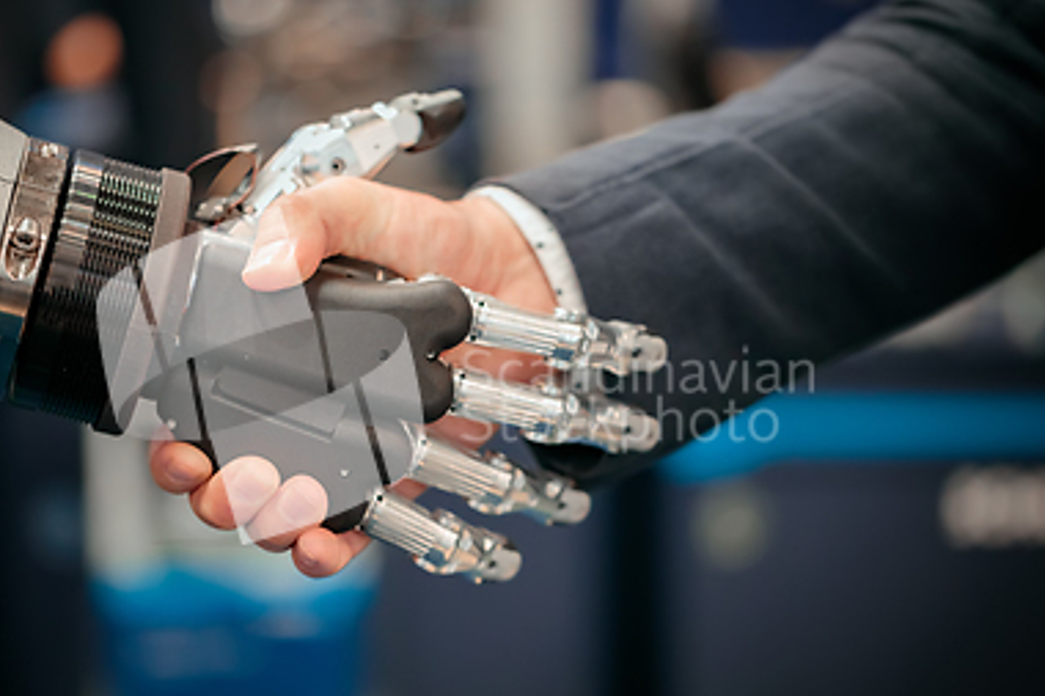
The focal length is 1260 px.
Question: What does the black ribbed joint located at (x=86, y=287) measure lengthwise? Tell me briefly.
Answer: The estimate for the length of the black ribbed joint located at (x=86, y=287) is 3.5 in.

Question: depth from camera for the black ribbed joint located at (x=86, y=287)
Tell me briefly.
Answer: From the lens, the black ribbed joint located at (x=86, y=287) is about 17.3 in away.

